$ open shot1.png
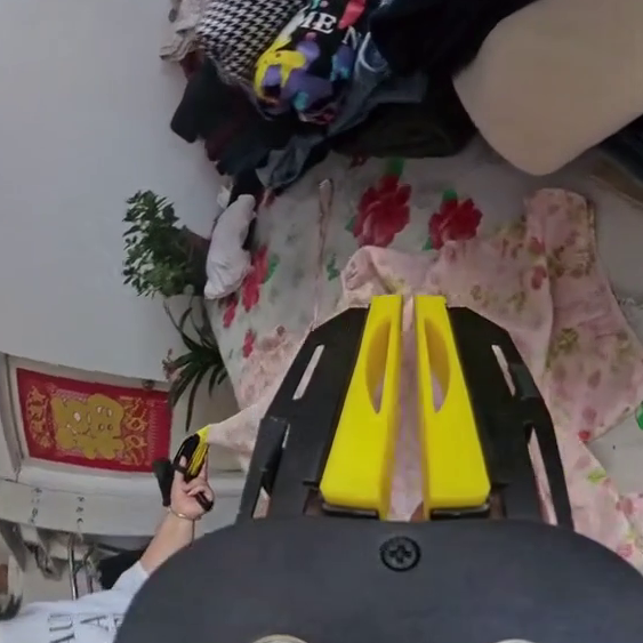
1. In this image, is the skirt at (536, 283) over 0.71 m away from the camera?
no
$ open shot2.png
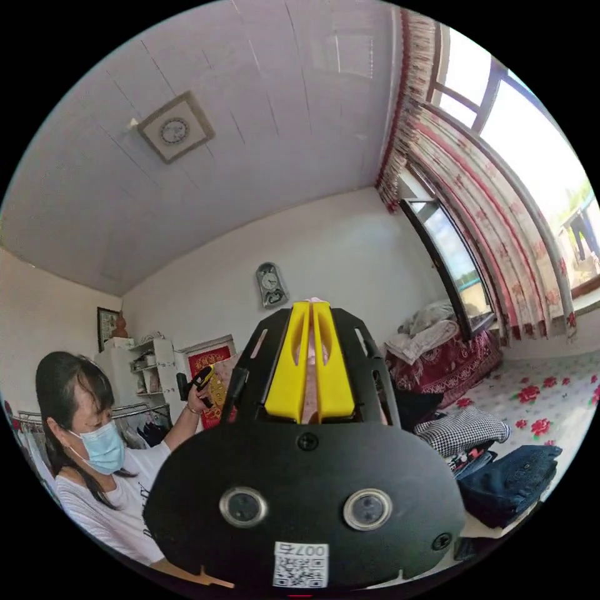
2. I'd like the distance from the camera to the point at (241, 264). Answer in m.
The point at (241, 264) is at a depth of 2.14 m.
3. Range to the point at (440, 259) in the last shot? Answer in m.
The point at (440, 259) in the last shot is at a depth of 1.37 m.
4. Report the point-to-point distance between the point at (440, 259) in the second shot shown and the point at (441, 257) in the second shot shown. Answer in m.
A straight line from the point at (440, 259) in the second shot shown to the point at (441, 257) in the second shot shown would be 0.03 m long.
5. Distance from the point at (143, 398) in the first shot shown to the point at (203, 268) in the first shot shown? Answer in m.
The point at (143, 398) in the first shot shown lies at a distance from the point at (203, 268) in the first shot shown of about 1.21 m.
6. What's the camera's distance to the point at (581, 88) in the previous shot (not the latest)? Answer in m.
The point at (581, 88) in the previous shot (not the latest) has a depth from the camera of 0.15 m.
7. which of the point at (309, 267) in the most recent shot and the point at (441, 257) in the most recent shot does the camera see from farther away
Comparing how far the point at (309, 267) in the most recent shot and the point at (441, 257) in the most recent shot are from the camera, the farther is the point at (309, 267) in the most recent shot.
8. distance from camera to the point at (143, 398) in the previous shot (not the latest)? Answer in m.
Relative to the camera, the point at (143, 398) in the previous shot (not the latest) sits at a depth of 2.00 m.
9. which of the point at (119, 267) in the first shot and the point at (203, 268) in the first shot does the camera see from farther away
Of the point at (119, 267) in the first shot and the point at (203, 268) in the first shot, the camera is farther from the point at (119, 267) in the first shot.
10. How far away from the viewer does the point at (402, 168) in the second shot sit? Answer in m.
The point at (402, 168) in the second shot is at a depth of 1.50 m.
